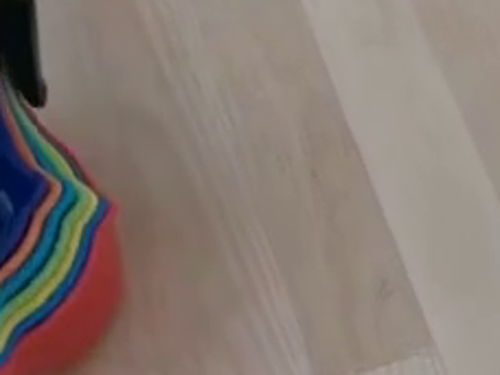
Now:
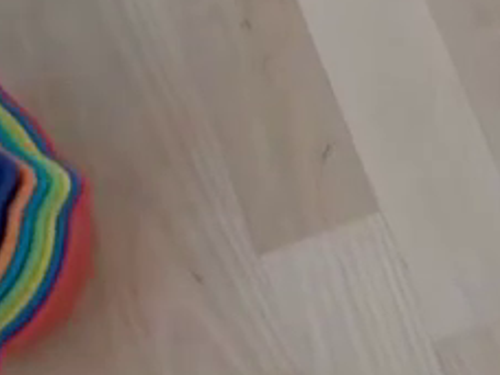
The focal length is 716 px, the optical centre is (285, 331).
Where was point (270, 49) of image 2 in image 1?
[333, 194]
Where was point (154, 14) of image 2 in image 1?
[227, 161]
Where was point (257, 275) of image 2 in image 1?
out of view
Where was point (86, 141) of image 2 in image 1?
[161, 276]
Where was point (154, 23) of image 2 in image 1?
[227, 169]
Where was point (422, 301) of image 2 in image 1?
out of view
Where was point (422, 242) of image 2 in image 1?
out of view
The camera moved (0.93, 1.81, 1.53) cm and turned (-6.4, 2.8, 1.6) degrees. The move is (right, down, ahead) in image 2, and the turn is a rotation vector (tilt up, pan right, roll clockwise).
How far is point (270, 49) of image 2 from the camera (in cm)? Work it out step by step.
In image 1: (333, 194)
Lens distortion: small
With the camera's turn undone = (333, 194) rotated by (6.4, -2.8, -1.6) degrees = (294, 108)
Disparity in y = 108 − 49 = 59 px
Pixels from centre = 108 − 331 = -223 px
Depth = (focal length × move down − pixels from centre × move ahead) / disparity = (716 × 1.81 − (-223) × 1.53) / 59 = (1295.96 − (-341.19)) / 59 = 1637.15 / 59 = 27.7 cm
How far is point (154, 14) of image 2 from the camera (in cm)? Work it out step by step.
In image 1: (227, 161)
Lens distortion: small
With the camera's turn undone = (227, 161) rotated by (6.4, -2.8, -1.6) degrees = (183, 75)
Disparity in y = 75 − 14 = 61 px
Pixels from centre = 75 − 331 = -256 px
Depth = (focal length × move down − pixels from centre × move ahead) / disparity = (716 × 1.81 − (-256) × 1.53) / 61 = (1295.96 − (-391.68)) / 61 = 1687.64 / 61 = 27.7 cm
